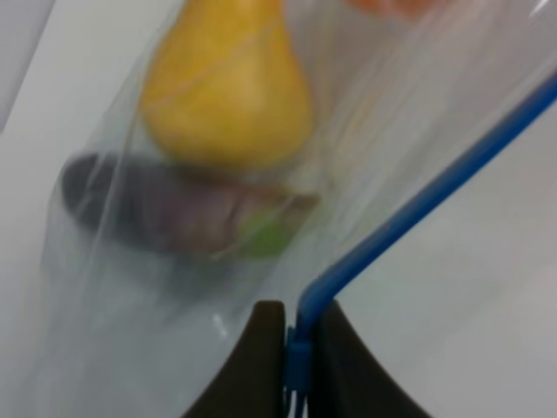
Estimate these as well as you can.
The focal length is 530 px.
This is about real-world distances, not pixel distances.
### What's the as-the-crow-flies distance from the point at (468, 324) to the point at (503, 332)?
0.012 m

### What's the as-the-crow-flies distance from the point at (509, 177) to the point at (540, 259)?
0.036 m

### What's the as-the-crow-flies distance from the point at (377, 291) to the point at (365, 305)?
0.008 m

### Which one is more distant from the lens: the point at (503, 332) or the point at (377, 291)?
the point at (377, 291)

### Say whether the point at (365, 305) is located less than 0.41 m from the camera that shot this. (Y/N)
Y

